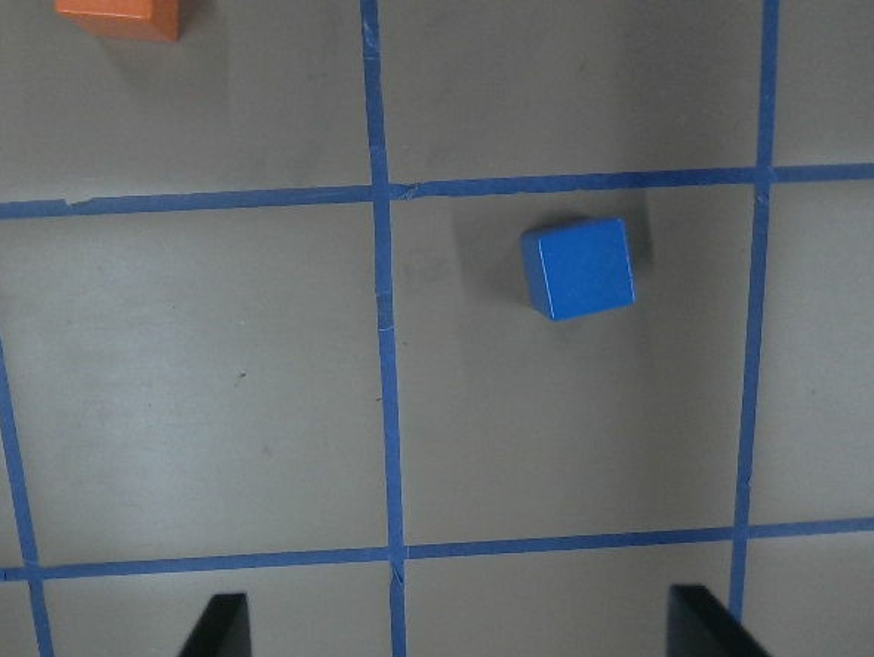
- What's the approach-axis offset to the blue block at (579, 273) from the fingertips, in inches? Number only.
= 9.3
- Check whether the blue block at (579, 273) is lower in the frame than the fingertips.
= no
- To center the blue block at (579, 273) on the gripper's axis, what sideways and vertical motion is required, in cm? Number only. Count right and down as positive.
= +8.6, -7.8
